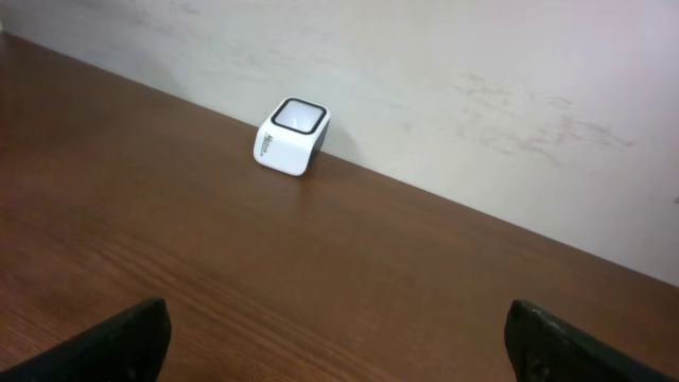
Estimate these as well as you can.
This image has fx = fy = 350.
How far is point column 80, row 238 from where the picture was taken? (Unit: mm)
The depth is 329 mm.
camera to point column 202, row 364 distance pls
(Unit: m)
0.254 m from the camera.
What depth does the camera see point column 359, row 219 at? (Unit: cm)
Around 49.0 cm.
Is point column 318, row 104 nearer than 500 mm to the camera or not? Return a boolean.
false
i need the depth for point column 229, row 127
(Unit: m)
Point column 229, row 127 sits about 0.658 m away.
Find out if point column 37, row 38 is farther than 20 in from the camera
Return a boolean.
true
